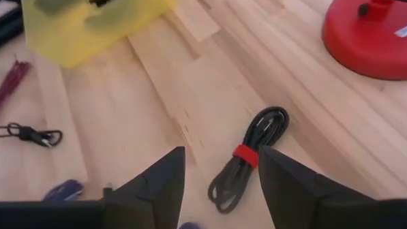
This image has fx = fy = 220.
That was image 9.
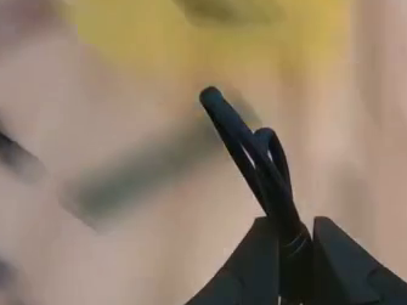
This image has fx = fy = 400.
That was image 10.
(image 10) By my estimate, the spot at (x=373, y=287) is 6cm from the camera.
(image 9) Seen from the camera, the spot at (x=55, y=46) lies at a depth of 35cm.
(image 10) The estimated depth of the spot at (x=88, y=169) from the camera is 37cm.
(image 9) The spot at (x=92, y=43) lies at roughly 37cm from the camera.
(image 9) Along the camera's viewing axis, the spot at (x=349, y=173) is 22cm out.
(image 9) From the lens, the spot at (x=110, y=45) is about 39cm away.
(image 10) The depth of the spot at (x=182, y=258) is 31cm.
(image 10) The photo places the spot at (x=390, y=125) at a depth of 33cm.
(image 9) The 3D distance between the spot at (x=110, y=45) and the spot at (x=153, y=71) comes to 12cm.
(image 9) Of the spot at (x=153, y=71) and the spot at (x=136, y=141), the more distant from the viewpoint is the spot at (x=153, y=71).
